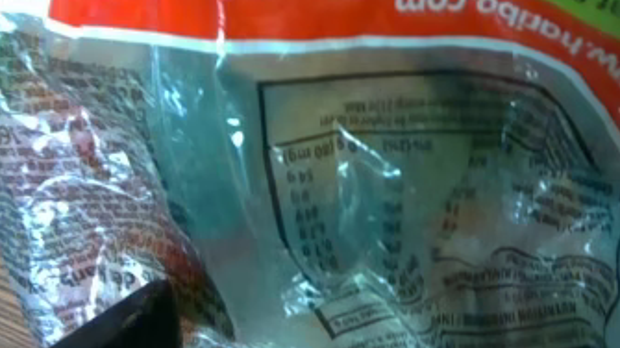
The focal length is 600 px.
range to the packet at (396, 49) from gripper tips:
4.7 cm.
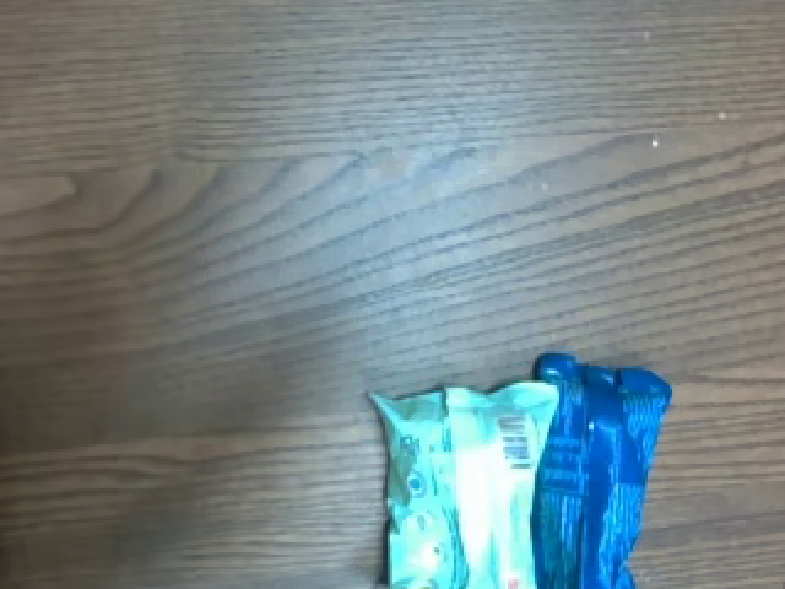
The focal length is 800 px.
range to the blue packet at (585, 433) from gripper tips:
28.8 cm.
